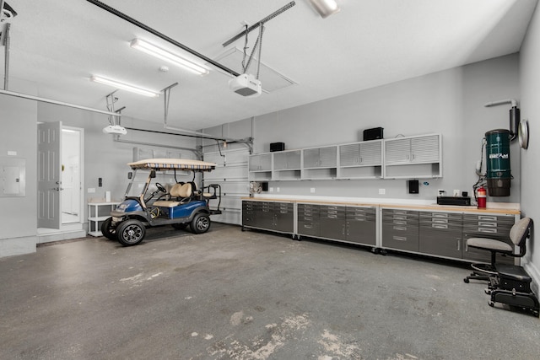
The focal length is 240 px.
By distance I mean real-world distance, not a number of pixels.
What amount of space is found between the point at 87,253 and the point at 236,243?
3.02 metres

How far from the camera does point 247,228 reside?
7.47 m

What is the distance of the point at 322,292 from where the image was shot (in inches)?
123

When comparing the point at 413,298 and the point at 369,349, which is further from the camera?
the point at 413,298

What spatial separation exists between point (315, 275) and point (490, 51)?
4.66m

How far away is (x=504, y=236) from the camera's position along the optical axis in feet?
12.0

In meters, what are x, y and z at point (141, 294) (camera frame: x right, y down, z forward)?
(-1.62, 1.44, 3.05)

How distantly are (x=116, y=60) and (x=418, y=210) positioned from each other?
19.3 feet

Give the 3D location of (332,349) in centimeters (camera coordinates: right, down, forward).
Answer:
(52, 142, 203)

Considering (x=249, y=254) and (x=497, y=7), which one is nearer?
(x=497, y=7)

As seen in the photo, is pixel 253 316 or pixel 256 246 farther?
pixel 256 246

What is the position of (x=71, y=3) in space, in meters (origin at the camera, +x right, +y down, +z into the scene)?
(-2.31, -2.05, 2.83)

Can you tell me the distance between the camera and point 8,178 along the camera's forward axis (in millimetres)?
4715

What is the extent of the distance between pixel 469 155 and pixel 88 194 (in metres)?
9.21

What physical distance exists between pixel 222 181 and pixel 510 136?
7.61m

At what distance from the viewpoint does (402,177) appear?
192 inches

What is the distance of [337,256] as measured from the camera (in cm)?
470

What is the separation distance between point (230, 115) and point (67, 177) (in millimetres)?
6522

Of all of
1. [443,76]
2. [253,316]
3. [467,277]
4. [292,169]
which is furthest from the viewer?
[292,169]

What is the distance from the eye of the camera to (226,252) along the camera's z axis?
194 inches

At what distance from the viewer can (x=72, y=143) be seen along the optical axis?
8992 millimetres

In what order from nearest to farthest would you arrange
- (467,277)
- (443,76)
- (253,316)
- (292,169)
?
(253,316)
(467,277)
(443,76)
(292,169)

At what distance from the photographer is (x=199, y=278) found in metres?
3.56
